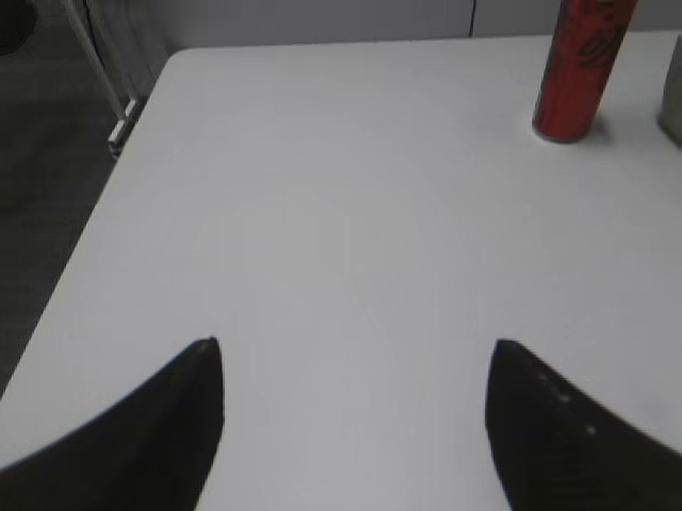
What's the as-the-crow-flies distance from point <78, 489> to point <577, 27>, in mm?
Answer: 500 mm
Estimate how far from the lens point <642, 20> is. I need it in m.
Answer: 0.661 m
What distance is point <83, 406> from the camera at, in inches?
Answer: 14.7 in
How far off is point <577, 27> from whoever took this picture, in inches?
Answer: 17.8 in
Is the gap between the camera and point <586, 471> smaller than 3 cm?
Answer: nope
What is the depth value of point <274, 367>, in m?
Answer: 0.385 m
